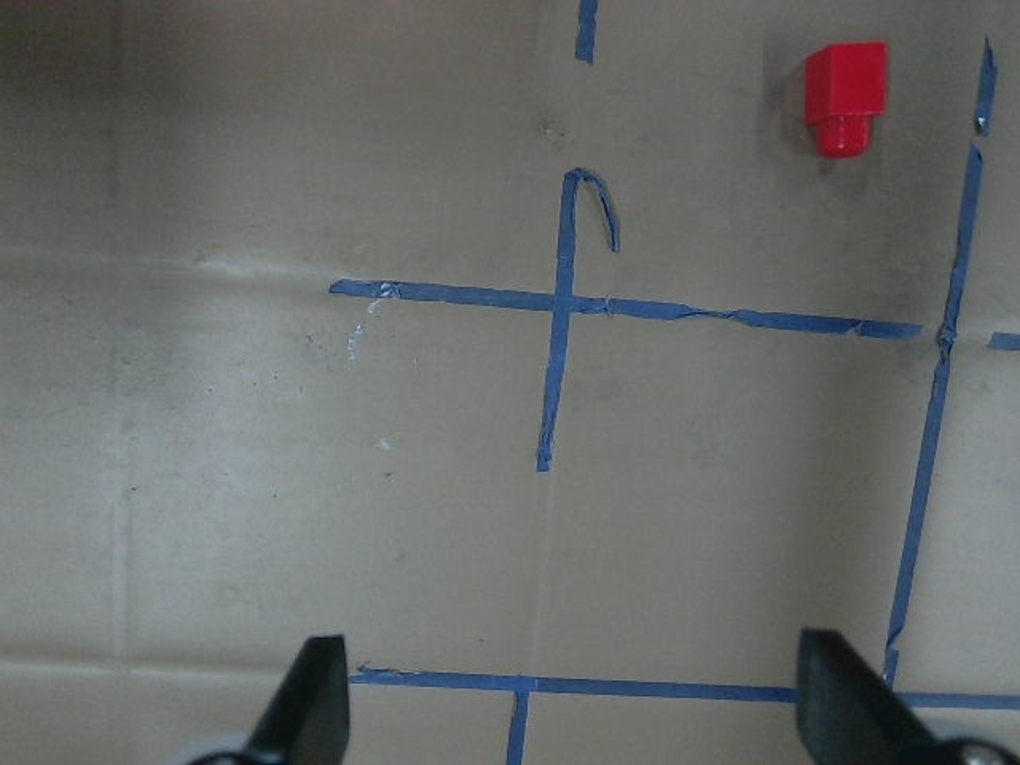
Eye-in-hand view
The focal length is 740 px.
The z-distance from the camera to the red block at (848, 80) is 0.39 meters.
